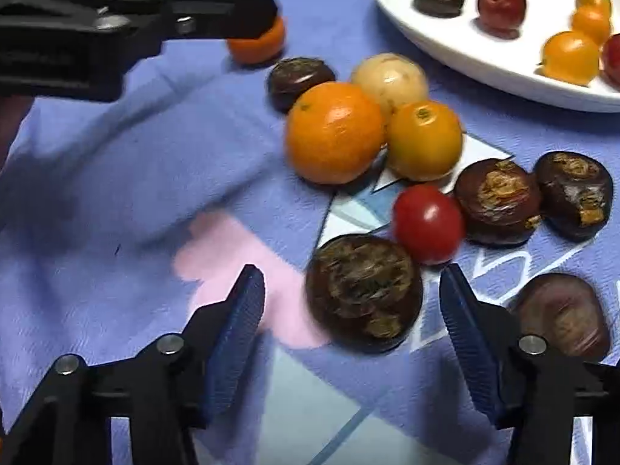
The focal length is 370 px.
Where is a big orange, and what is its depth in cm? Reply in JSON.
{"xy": [336, 123], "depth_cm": 15.3}
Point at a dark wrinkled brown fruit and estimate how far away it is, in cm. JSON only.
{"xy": [362, 282], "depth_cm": 12.0}
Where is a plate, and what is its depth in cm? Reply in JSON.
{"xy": [500, 63], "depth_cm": 17.2}
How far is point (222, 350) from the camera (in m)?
0.08
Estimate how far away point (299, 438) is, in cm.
10.3
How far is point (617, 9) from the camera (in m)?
0.26
